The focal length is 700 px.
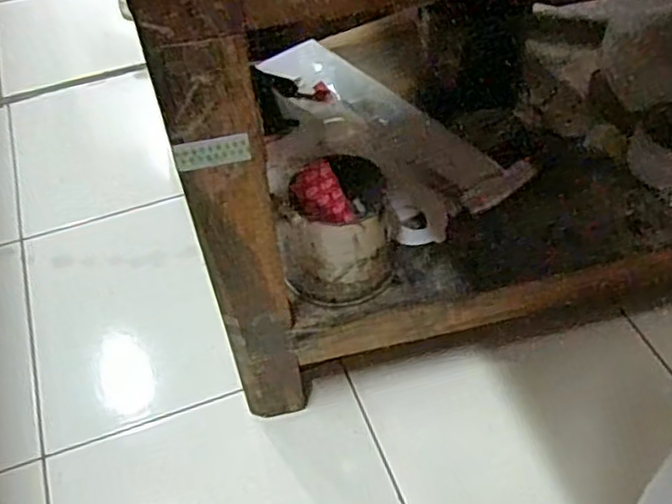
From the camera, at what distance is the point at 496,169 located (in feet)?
2.240

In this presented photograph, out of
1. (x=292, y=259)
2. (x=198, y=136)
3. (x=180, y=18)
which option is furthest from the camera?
(x=292, y=259)

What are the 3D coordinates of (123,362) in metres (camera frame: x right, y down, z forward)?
(-0.240, 0.125, 0.788)

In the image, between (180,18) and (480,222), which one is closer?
(180,18)

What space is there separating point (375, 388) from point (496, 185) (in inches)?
9.08

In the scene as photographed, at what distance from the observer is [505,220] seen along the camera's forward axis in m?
0.651

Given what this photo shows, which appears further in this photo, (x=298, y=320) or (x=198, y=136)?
(x=298, y=320)

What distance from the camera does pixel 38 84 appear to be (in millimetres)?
1140

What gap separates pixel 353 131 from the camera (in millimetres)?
737

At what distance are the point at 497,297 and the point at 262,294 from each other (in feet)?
0.728

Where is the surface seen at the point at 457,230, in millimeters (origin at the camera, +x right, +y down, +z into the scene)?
(112, -20, 641)

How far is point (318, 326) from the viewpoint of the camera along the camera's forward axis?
59.9 centimetres

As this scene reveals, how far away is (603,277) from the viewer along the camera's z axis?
2.103 feet

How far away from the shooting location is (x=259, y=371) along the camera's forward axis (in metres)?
0.610

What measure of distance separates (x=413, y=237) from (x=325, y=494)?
0.807 feet

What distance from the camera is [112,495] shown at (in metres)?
0.639

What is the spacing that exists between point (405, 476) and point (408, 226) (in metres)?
0.229

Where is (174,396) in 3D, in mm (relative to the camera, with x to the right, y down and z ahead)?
(-189, 169, 818)

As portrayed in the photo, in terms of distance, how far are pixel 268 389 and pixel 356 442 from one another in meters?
0.101

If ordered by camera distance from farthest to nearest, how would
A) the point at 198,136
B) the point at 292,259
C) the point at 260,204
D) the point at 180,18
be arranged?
the point at 292,259 > the point at 260,204 > the point at 198,136 > the point at 180,18

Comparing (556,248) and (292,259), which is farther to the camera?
(556,248)

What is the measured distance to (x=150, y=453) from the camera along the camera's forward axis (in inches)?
26.13

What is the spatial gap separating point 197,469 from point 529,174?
423 millimetres
